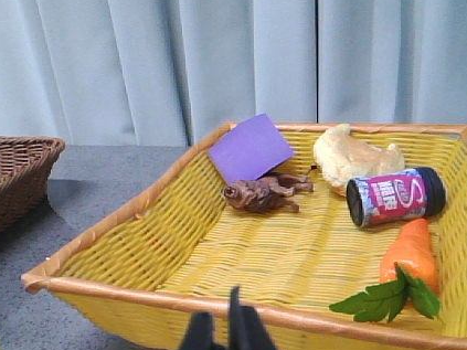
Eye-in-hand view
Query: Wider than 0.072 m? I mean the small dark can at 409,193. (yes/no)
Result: no
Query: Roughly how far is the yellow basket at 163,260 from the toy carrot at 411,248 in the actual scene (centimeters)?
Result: ~20.3 cm
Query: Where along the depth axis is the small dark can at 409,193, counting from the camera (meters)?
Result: ~0.503 m
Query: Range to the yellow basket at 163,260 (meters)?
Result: ~0.473 m
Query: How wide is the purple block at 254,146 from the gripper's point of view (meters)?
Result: ~0.080 m
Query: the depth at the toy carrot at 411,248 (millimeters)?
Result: ~402 mm
